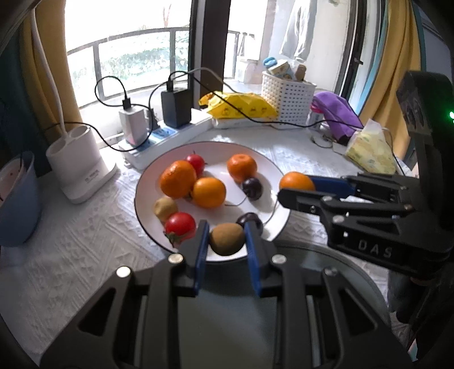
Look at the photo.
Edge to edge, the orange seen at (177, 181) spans four centimetres.
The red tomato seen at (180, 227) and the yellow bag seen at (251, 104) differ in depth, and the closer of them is the red tomato.
